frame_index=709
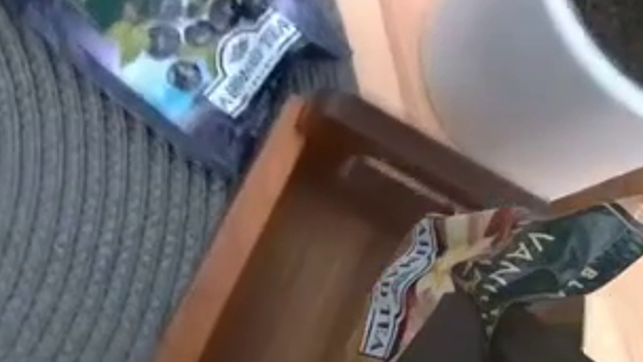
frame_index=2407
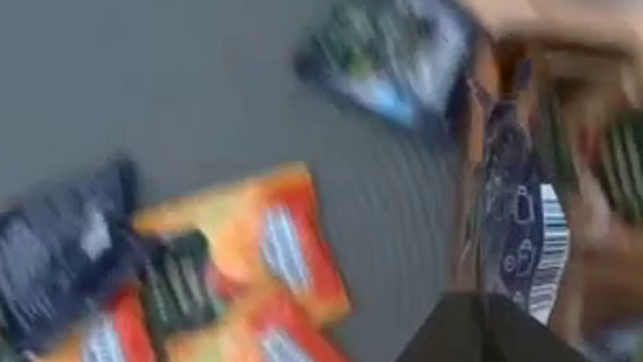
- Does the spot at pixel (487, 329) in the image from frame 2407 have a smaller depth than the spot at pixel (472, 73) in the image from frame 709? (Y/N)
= Y
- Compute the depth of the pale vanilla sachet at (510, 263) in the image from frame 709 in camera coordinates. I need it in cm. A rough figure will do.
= 10
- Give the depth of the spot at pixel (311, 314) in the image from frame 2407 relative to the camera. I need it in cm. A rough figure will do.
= 28
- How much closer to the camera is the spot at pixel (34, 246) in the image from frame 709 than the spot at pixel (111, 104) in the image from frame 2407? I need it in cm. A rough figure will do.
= 13
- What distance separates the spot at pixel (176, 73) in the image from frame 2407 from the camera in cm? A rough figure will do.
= 31
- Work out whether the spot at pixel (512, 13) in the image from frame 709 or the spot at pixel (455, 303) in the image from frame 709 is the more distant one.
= spot at pixel (512, 13) in the image from frame 709
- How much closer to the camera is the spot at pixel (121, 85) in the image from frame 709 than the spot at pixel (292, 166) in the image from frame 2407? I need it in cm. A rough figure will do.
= 11
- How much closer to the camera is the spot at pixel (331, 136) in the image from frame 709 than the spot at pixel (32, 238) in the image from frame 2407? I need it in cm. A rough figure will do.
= 14
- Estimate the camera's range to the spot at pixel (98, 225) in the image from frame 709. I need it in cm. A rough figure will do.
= 19
